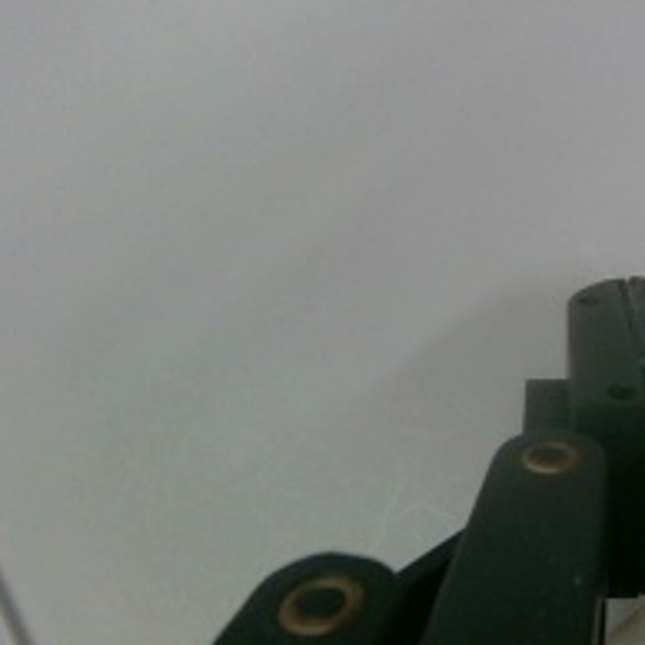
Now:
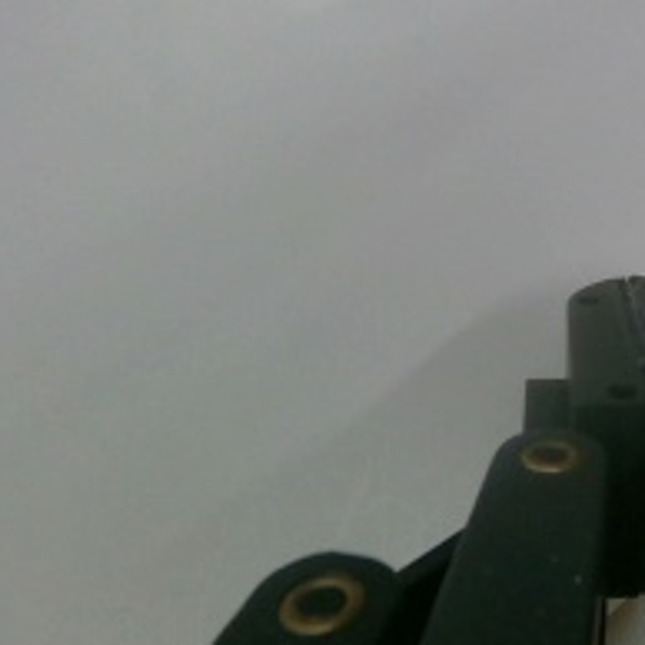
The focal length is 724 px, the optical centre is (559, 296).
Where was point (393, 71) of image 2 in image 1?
[410, 46]
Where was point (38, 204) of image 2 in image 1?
[70, 206]
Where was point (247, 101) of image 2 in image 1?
[263, 86]
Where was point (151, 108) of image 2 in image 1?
[169, 97]
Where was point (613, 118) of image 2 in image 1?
[640, 91]
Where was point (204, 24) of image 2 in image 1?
[215, 1]
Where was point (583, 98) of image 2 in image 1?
[608, 69]
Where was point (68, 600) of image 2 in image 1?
[134, 597]
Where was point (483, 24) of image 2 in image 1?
out of view
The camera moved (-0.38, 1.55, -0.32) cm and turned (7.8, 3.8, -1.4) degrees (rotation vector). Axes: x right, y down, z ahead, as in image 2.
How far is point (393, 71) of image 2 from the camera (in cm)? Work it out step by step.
Match in image 1: (410, 46)
Lens distortion: small
With the camera's turn undone = (410, 46) rotated by (-7.8, -3.8, 1.4) degrees = (371, 145)
Shift in y = 145 - 71 = 74 px
Pixels from centre = 145 - 296 = -151 px
Depth = (focal length * move down - pixels from centre * move ahead) / shift = (724 * 1.55 - (-151) * (-0.32)) / 74 = (1122.2 - 48.32) / 74 = 1073.88 / 74 = 14.5 cm
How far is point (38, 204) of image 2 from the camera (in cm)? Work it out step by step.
Match in image 1: (70, 206)
Lens distortion: small
With the camera's turn undone = (70, 206) rotated by (-7.8, -3.8, 1.4) degrees = (3, 290)
Shift in y = 290 - 204 = 86 px
Pixels from centre = 290 - 296 = -6 px
Depth = (focal length * move down - pixels from centre * move ahead) / shift = (724 * 1.55 - (-6) * (-0.32)) / 86 = (1122.2 - 1.92) / 86 = 1120.28 / 86 = 13.0 cm
